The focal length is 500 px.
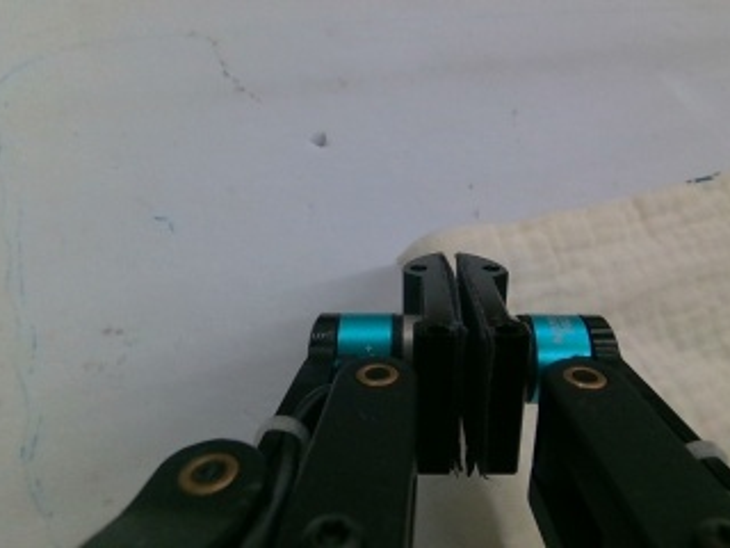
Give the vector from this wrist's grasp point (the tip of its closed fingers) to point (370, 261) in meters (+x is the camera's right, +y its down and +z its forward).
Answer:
(-0.016, -0.011, 0.036)

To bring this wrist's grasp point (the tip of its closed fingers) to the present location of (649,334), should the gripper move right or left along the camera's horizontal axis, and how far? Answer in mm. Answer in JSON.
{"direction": "right", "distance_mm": 72}

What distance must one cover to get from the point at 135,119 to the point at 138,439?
10.2cm

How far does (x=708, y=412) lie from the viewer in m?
0.14

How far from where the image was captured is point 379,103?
7.42 inches

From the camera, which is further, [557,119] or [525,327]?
[557,119]

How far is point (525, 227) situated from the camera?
16.6cm

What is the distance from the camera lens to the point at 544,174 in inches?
7.20

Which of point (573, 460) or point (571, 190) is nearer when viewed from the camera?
point (573, 460)

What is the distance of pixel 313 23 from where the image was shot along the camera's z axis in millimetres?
208

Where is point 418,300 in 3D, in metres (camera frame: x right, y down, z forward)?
(0.011, 0.005, 0.097)

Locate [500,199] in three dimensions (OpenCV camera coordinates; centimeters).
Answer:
(4.8, -2.6, 17.1)

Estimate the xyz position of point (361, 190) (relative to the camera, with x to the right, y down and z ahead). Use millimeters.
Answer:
(-1, -27, 163)

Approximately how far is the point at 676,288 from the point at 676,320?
12 mm

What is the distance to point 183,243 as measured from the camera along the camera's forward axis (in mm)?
141

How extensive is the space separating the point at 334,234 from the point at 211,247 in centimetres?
3.5

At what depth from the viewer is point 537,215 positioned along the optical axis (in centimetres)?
17.0

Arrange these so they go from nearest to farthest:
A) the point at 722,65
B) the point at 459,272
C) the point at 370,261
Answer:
the point at 459,272
the point at 370,261
the point at 722,65

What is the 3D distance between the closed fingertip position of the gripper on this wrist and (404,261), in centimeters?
3.9

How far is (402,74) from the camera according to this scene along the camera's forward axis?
0.660 feet

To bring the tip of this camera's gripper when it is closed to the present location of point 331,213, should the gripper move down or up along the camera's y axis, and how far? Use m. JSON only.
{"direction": "up", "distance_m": 0.026}

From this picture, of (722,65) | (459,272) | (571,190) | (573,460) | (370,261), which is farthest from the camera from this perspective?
(722,65)

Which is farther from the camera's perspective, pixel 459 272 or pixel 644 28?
pixel 644 28

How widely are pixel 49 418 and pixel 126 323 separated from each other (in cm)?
2.6

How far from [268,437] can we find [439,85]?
0.566 ft

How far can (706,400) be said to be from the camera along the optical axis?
14.1 cm

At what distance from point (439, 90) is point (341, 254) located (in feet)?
0.31
